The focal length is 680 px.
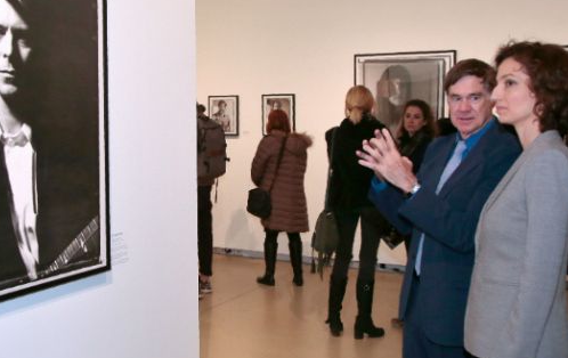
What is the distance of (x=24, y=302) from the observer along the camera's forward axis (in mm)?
2555

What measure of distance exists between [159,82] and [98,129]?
56 cm

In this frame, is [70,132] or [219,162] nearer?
[70,132]

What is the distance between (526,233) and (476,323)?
408 millimetres

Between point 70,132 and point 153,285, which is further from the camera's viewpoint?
point 153,285

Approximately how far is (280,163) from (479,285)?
18.1 feet

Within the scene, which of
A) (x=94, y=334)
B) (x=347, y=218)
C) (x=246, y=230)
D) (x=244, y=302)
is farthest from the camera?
(x=246, y=230)

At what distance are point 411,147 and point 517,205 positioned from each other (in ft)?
13.5

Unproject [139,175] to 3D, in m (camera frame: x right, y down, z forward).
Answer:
(-0.68, -0.02, 3.14)

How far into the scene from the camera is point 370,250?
6.36 m

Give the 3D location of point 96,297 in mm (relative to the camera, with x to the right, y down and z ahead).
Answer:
(-820, 517, 2916)

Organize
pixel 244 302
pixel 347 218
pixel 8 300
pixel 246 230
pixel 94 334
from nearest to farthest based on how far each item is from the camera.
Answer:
pixel 8 300, pixel 94 334, pixel 347 218, pixel 244 302, pixel 246 230

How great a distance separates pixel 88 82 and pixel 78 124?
18cm

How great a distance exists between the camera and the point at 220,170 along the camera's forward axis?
7.83 m

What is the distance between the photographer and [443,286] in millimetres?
3002

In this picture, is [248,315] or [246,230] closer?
[248,315]

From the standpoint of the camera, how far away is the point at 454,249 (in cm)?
290

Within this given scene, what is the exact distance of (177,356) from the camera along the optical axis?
3.52 meters

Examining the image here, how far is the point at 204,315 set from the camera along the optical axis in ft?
23.1

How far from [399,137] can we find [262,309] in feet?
7.63

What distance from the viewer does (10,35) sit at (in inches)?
92.2

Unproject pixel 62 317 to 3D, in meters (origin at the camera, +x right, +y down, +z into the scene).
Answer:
(-0.91, 0.57, 2.74)

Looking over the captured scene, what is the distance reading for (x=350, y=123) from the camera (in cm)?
618
